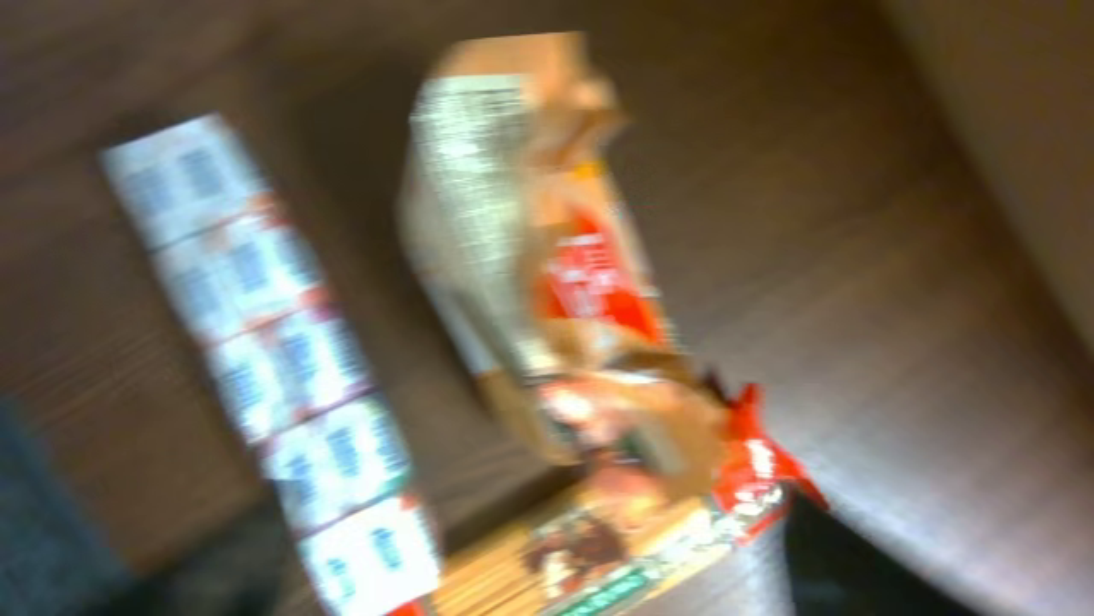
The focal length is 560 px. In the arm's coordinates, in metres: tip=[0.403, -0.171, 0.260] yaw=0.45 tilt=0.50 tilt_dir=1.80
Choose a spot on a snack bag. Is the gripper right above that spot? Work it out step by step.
Snack bag: at (530, 257)
Going straight down, the gripper lands at: (497, 392)
Error right in the picture ≈ 0.008 m
Error up in the picture ≈ 0.060 m
Picture right, in the arm's axes = (cos(yaw), sin(yaw)) = (cos(0.45), sin(0.45)) = (0.900, 0.435)
Picture up, in the arm's axes = (-sin(yaw), cos(yaw)) = (-0.435, 0.900)
Move = error right × picture right + error up × picture up = 0.008 × (0.900, 0.435) + 0.060 × (-0.435, 0.900) = (-0.019, 0.057) m
Goal = tip + move = (0.403, -0.171) + (-0.019, 0.057) = (0.384, -0.114) m
Length of the move = √((-0.019)² + 0.057²) = 0.060 m
Lined up (within 0.02 m)? 0.060 ≥ 0.02, so no
